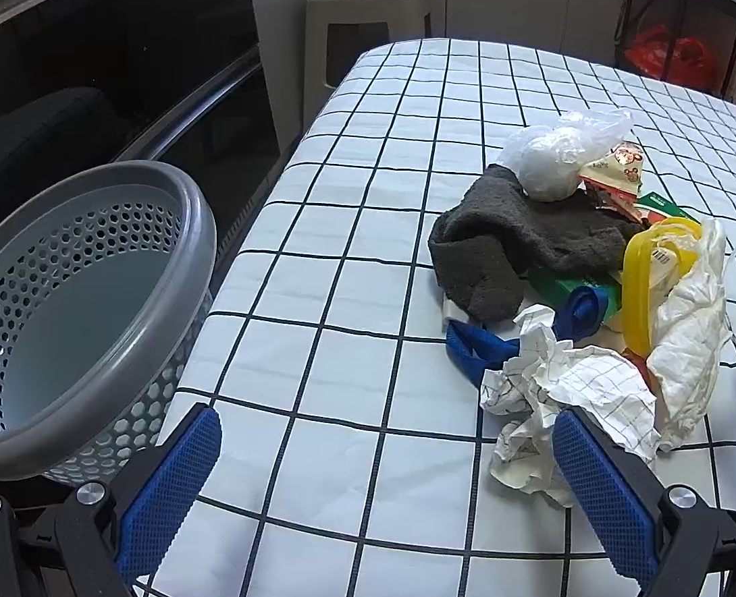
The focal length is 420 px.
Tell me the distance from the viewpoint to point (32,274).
0.299 m
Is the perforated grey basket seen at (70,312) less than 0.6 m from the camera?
yes
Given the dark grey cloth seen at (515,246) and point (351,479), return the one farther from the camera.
the dark grey cloth seen at (515,246)
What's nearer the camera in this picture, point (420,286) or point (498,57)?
point (420,286)
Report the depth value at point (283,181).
0.285 m
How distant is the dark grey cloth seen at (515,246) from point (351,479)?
0.125 m
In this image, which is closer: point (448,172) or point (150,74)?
point (448,172)
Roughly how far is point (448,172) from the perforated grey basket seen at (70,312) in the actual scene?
0.377 m
